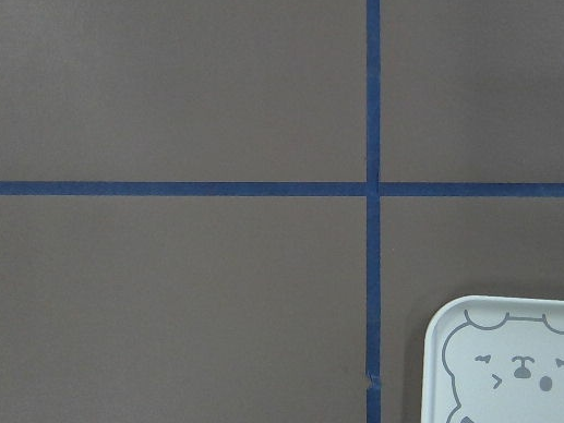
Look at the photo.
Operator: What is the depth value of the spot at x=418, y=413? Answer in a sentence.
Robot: In this image, the depth of the spot at x=418, y=413 is roughly 13.7 inches.
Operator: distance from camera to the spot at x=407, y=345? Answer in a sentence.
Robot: The image puts the spot at x=407, y=345 at a depth of 13.9 inches.
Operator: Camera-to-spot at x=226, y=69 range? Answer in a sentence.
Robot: From where the picture was taken, the spot at x=226, y=69 is about 14.7 inches away.
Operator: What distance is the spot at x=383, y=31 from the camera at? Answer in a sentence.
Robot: The distance between the lens and the spot at x=383, y=31 is 14.5 inches.
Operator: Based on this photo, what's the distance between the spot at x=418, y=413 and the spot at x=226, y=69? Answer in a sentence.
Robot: The segment joining the spot at x=418, y=413 and the spot at x=226, y=69 has a length of 11.1 inches.
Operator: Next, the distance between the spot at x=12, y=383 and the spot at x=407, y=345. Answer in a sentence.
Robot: The distance of the spot at x=12, y=383 from the spot at x=407, y=345 is about 11.1 inches.
